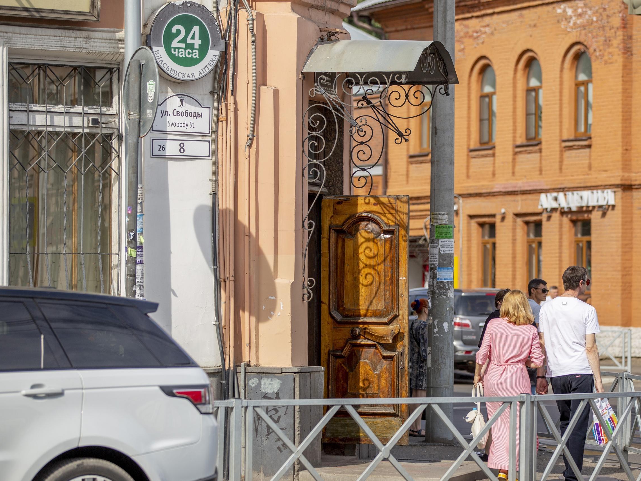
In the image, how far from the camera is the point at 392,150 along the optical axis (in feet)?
211

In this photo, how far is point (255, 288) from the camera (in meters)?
17.9

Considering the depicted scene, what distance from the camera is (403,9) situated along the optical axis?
208 feet

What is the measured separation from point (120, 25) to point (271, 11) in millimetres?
1352

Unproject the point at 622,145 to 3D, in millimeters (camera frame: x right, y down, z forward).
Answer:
(7741, -2435, 52622)

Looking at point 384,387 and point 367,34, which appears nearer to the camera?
point 384,387

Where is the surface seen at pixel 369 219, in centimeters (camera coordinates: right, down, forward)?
(47, -21, 1973)

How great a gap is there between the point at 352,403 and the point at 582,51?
4169cm

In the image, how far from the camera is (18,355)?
1114cm

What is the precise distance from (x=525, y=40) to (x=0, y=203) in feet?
135

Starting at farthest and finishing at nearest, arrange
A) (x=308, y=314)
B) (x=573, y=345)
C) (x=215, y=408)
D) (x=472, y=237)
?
(x=472, y=237)
(x=308, y=314)
(x=573, y=345)
(x=215, y=408)

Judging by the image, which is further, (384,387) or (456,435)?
(384,387)

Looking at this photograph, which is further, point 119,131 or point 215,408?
point 119,131

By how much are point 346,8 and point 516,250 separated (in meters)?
38.2

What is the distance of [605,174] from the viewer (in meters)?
53.2

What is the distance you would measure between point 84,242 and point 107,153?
0.84m

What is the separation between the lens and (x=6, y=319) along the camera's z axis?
11255 mm

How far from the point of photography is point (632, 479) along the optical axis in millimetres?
16550

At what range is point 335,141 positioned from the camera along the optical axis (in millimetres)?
19212

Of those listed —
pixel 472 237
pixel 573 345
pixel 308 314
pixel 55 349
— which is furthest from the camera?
pixel 472 237

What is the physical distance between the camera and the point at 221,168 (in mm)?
17874

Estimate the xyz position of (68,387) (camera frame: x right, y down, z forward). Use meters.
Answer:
(-1.36, 0.79, 11.10)

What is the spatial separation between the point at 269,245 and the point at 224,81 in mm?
1479
